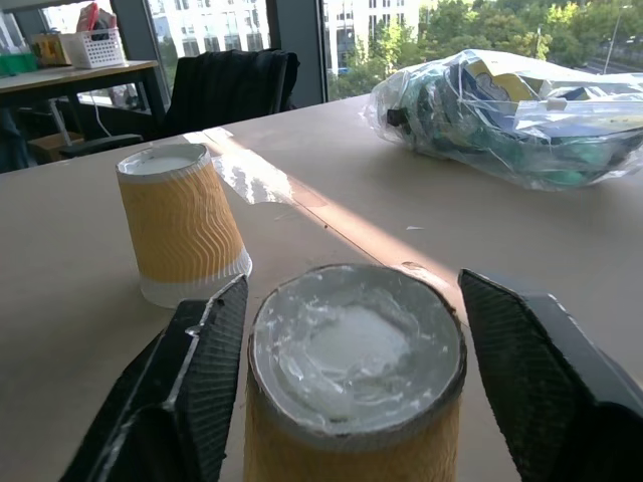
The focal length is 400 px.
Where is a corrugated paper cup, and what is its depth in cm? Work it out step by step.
Location: (186, 238)
Edge pixels: (130, 236), (229, 208)
Size in the image = √((229 - 130)² + (236 - 208)²) = 103 px
Actual size ≈ 6.0 cm
Distance from the camera = focal length × actual size / size in the image = 400 × 6.0 / 103 = 23.3 cm
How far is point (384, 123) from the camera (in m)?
0.442
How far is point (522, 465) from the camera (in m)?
0.071
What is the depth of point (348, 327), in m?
0.090
